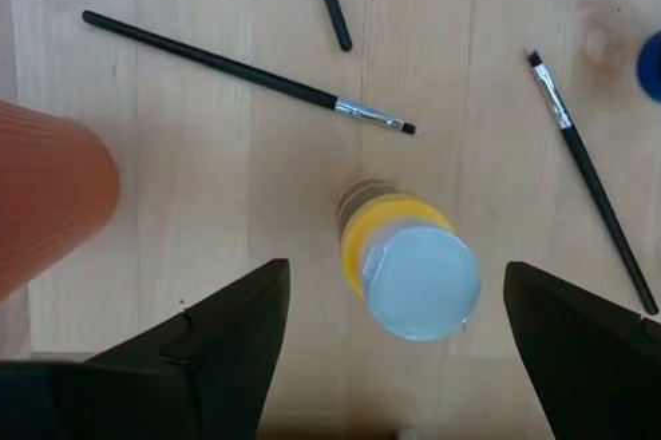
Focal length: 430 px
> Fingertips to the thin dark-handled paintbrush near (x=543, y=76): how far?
About 0.132 meters.
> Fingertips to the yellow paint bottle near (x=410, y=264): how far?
About 0.014 meters.
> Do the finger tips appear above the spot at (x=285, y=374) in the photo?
Yes.
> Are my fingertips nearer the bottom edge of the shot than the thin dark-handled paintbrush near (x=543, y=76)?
Yes.
